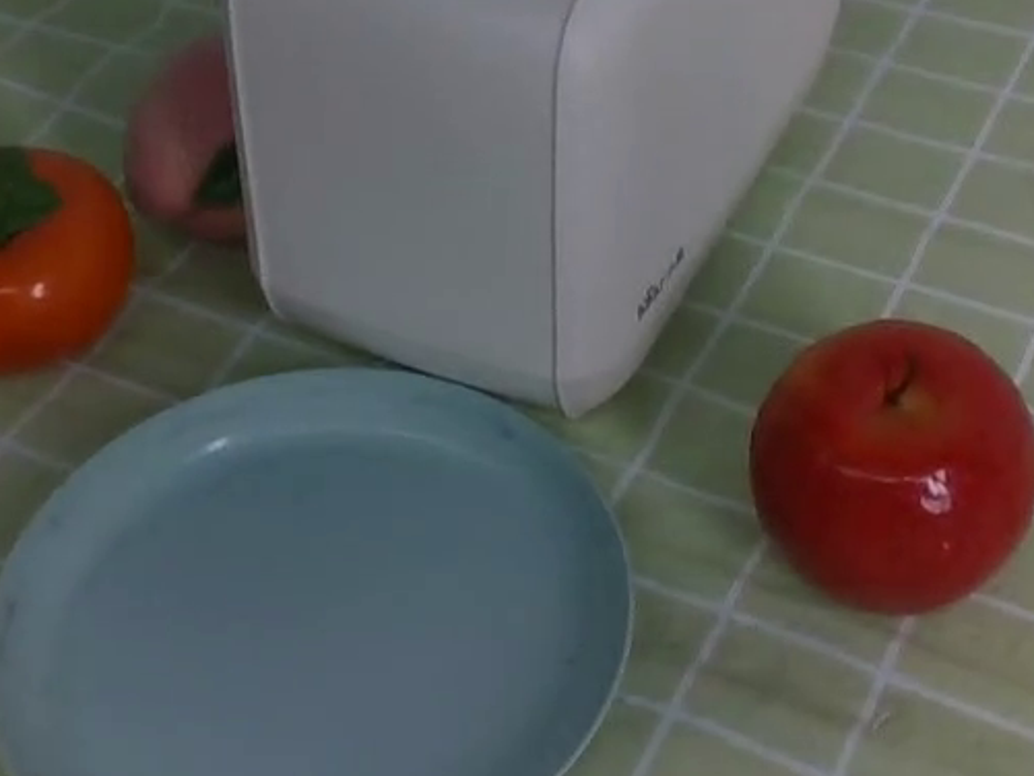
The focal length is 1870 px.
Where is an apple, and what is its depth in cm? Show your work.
Pixel: (896, 438)
Opposite edges: (792, 361), (999, 568)
Span in pixels = sqrt((999 - 792)^2 + (568 - 361)^2) = 293 px
Actual span ≈ 7.9 cm
Distance from the camera = focal length * actual span / span in pixels = 1870 * 7.9 / 293 = 50.4 cm
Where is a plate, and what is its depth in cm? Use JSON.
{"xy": [310, 613], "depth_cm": 55.5}
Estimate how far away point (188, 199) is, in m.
0.631
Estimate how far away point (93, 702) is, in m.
0.537
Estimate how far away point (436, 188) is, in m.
0.536
